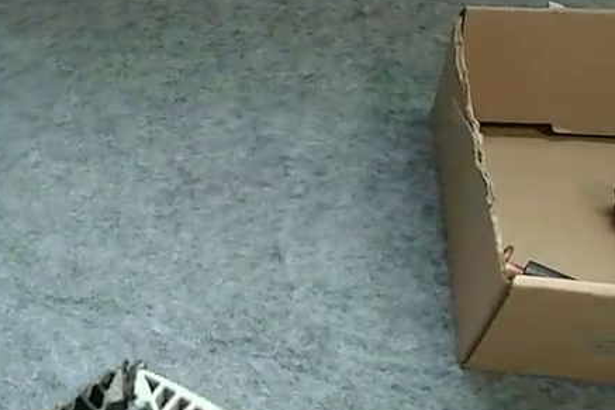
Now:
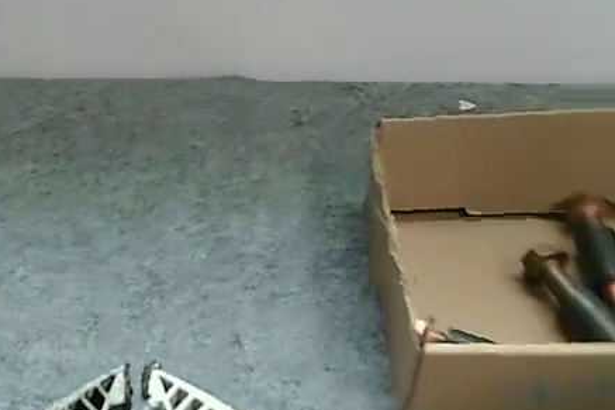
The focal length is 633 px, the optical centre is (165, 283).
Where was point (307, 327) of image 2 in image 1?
[358, 245]
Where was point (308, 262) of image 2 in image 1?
[364, 173]
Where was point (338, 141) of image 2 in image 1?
[406, 38]
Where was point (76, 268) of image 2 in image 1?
[98, 157]
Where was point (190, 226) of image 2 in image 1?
[229, 121]
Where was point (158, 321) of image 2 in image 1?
[188, 225]
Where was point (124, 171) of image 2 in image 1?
[158, 52]
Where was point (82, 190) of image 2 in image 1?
[109, 71]
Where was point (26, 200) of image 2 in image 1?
[44, 77]
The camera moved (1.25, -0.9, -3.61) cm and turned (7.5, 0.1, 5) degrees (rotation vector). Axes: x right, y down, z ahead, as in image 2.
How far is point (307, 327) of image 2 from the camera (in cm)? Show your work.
Same point in image 1: (358, 245)
Lens distortion: small
With the camera's turn undone = (358, 245) rotated by (-7.5, -0.1, -5) degrees = (356, 311)
Shift in x = 356 - 307 = 49 px
Pixels from centre = 356 - 165 = 191 px
Depth = (focal length × move right - pixels from centre × move ahead) / shift = (633 × 1.25 - 191 × (-3.61)) / 49 = (791.25 - (-689.51)) / 49 = 1480.76 / 49 = 30.2 cm
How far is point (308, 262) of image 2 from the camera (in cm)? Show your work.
Same point in image 1: (364, 173)
Lens distortion: small
With the camera's turn undone = (364, 173) rotated by (-7.5, -0.1, -5) degrees = (353, 240)
Shift in x = 353 - 308 = 45 px
Pixels from centre = 353 - 165 = 188 px
Depth = (focal length × move right - pixels from centre × move ahead) / shift = (633 × 1.25 - 188 × (-3.61)) / 45 = (791.25 - (-678.68)) / 45 = 1469.93 / 45 = 32.7 cm
